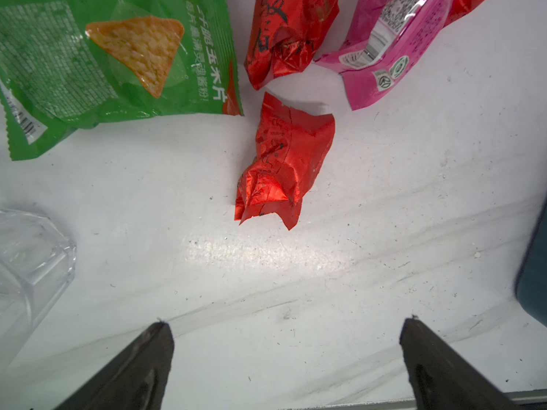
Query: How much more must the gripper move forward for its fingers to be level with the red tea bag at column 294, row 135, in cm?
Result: About 9.4 cm.
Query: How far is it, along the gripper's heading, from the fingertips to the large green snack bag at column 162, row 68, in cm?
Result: About 8.7 cm.
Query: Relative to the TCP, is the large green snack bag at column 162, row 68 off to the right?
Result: No.
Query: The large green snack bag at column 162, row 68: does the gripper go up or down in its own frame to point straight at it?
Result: Up.
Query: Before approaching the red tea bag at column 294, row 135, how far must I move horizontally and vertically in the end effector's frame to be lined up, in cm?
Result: Right: 1.3 cm; up: 4.5 cm.
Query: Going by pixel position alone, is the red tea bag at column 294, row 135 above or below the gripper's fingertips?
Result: Above.
